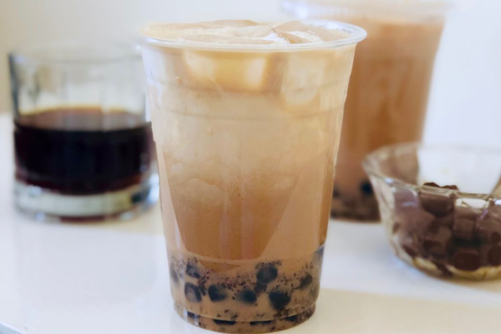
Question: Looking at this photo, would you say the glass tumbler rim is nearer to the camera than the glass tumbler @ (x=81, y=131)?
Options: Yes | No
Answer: No

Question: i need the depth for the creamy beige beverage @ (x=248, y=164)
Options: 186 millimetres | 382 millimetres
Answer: 382 millimetres

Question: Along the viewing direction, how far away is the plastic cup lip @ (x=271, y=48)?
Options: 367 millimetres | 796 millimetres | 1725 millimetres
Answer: 367 millimetres

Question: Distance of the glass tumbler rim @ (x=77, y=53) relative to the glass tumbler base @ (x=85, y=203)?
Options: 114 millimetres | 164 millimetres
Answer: 114 millimetres

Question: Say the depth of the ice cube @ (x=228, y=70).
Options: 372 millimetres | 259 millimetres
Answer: 372 millimetres

